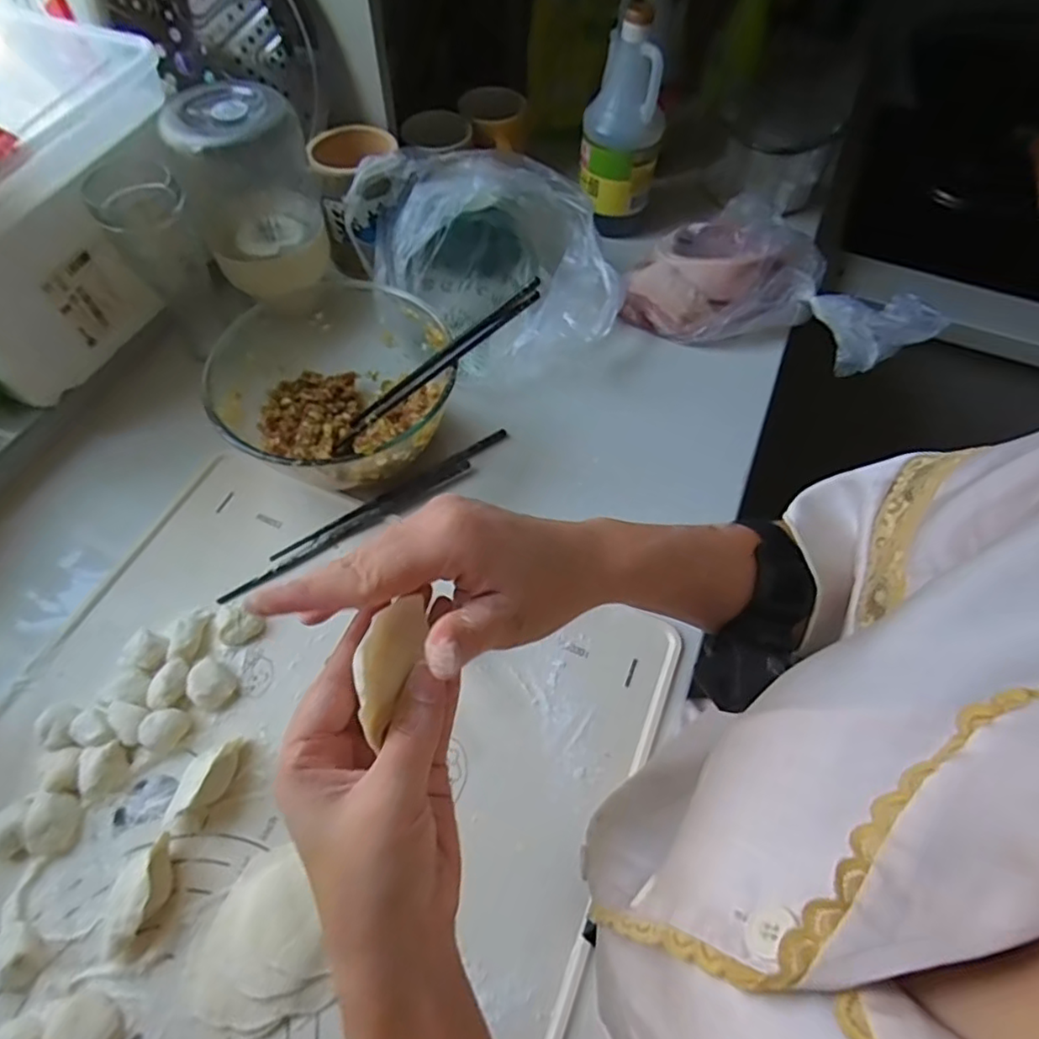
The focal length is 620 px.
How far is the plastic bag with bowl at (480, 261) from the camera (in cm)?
62.7
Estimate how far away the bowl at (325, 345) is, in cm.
54.9
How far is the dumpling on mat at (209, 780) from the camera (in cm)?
42.0
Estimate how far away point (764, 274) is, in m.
0.61
